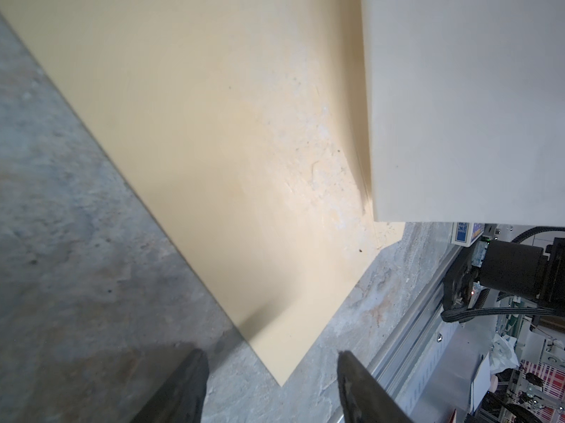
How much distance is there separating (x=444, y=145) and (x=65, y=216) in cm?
14.4

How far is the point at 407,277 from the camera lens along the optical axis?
0.226 metres

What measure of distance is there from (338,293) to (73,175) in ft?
0.459

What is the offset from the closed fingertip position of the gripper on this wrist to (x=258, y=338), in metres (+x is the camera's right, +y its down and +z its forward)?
(-0.007, 0.002, 0.020)

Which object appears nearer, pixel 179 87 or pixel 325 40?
pixel 179 87

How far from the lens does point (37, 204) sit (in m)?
0.058

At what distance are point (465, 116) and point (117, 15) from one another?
0.128 metres

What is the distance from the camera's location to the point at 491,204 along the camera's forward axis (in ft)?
0.386

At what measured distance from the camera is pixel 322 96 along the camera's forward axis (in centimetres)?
11.4

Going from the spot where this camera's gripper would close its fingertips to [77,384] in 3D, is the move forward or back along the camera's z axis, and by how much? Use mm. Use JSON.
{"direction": "back", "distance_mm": 24}

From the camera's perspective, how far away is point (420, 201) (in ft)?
0.418

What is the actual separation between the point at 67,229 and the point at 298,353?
12.1cm

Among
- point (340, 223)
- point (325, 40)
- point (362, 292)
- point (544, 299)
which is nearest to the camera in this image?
point (325, 40)

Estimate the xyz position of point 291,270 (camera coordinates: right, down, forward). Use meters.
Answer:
(0.004, 0.029, 0.119)

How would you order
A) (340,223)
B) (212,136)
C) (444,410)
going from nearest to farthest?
1. (212,136)
2. (340,223)
3. (444,410)

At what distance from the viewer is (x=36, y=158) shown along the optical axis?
0.188ft

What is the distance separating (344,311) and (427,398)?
284 mm

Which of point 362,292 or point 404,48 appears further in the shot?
point 362,292

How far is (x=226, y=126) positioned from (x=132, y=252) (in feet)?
0.166

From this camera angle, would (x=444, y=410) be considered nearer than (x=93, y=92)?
No

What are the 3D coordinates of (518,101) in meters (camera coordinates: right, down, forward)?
(0.091, -0.039, 0.098)

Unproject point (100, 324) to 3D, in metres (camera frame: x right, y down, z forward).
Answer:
(-0.056, 0.033, 0.069)

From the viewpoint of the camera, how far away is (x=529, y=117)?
99mm

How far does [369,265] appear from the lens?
6.79 inches

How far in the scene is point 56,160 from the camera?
0.060m

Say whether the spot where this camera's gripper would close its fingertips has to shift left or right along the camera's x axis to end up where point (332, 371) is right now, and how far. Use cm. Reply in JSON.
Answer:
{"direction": "right", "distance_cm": 3.9}

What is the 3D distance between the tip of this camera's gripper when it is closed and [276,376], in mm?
42
